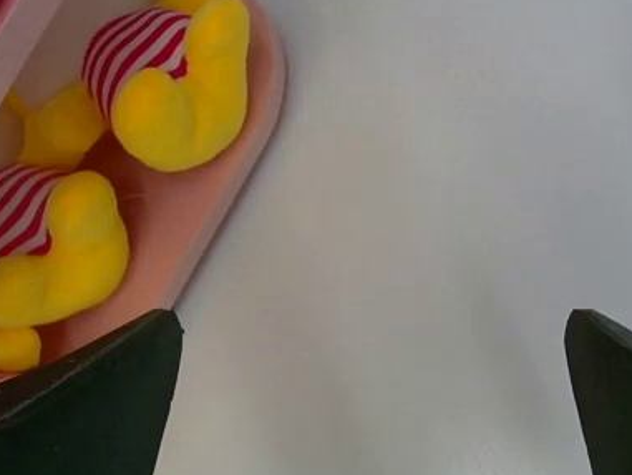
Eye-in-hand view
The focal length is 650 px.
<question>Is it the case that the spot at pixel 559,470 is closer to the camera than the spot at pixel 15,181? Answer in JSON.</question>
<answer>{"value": true}</answer>
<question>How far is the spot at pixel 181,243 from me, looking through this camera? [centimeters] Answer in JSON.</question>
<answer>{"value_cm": 39.8}</answer>
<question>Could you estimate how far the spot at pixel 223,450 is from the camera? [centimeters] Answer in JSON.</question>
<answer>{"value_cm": 38.4}</answer>
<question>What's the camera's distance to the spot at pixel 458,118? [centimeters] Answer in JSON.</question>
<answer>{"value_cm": 37.3}</answer>
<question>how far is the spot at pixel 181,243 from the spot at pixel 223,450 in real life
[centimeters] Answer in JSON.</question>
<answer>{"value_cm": 12.4}</answer>
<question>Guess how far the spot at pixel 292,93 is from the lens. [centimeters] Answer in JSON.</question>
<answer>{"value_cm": 42.5}</answer>
